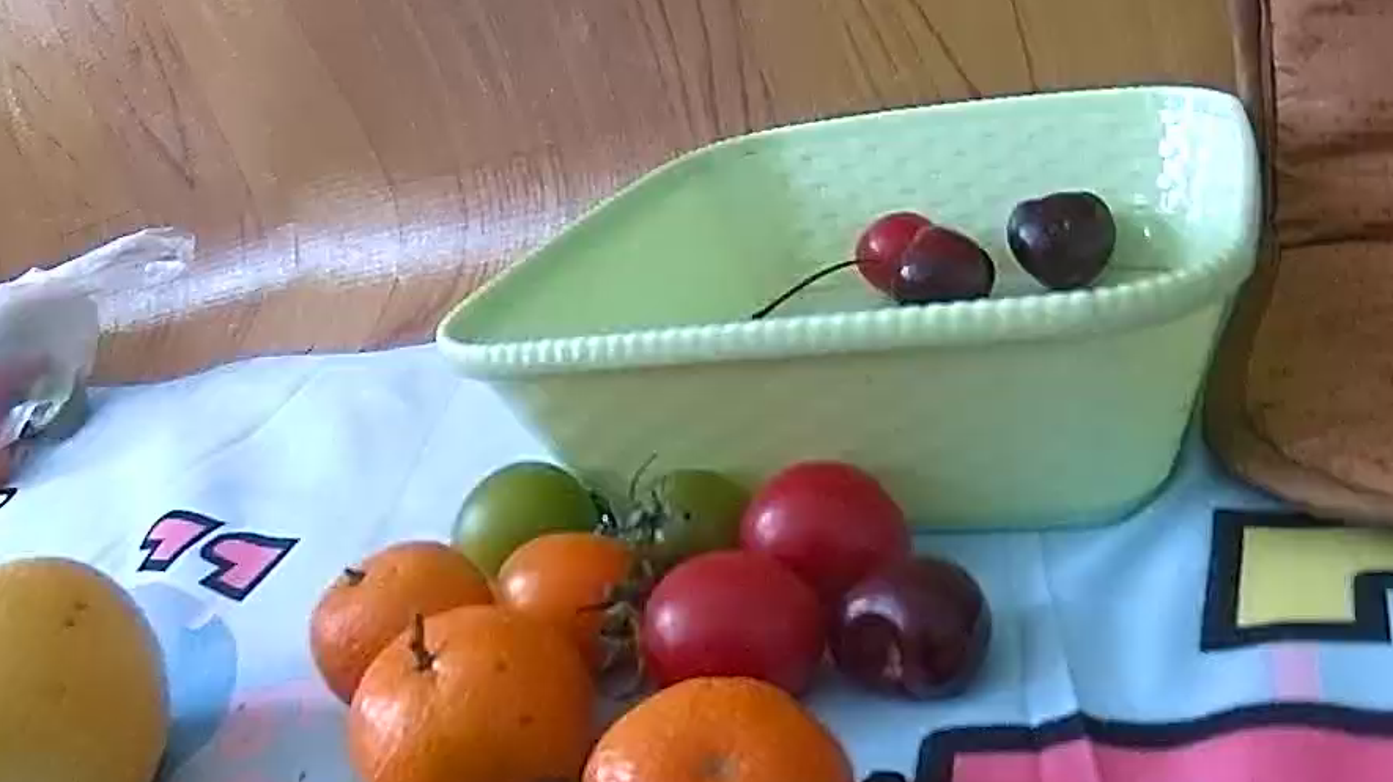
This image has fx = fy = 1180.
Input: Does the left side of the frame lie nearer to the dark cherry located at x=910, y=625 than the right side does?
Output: No.
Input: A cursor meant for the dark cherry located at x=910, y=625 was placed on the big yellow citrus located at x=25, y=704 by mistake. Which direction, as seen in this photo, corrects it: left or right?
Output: Right.
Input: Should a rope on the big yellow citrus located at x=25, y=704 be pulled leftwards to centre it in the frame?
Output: No.
